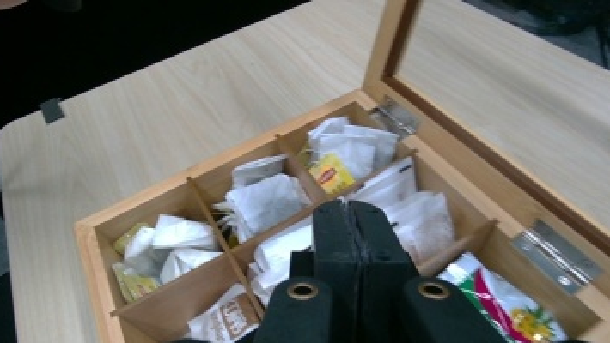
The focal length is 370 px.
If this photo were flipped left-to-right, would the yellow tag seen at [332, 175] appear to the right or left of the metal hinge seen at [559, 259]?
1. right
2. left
1. right
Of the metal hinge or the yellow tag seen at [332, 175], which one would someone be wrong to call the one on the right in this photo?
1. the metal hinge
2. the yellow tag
2. the yellow tag
